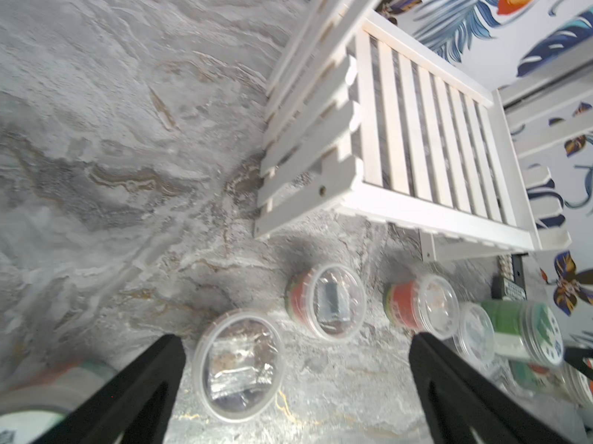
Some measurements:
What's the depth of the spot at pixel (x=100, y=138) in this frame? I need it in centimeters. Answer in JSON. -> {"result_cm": 23.0}
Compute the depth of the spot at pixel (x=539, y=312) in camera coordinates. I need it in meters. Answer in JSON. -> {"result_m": 0.368}
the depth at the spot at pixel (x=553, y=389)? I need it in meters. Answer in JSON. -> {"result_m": 0.402}
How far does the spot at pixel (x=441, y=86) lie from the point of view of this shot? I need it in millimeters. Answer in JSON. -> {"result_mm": 280}
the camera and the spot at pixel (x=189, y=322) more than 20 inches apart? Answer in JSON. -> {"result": false}
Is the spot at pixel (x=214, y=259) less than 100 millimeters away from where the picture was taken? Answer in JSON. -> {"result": false}
